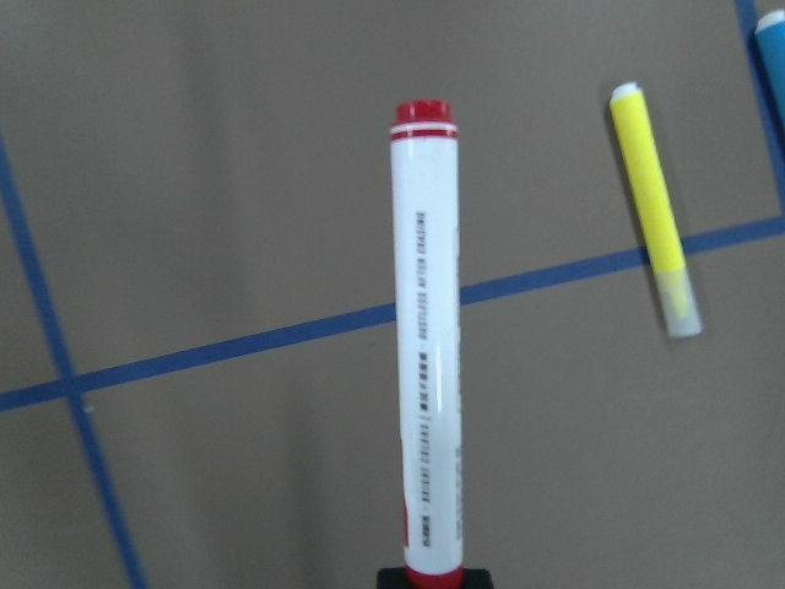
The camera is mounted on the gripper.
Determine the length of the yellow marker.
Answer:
13.1 centimeters.
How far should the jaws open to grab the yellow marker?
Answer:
1.6 centimeters.
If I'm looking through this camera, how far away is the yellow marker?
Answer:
27.7 centimeters.
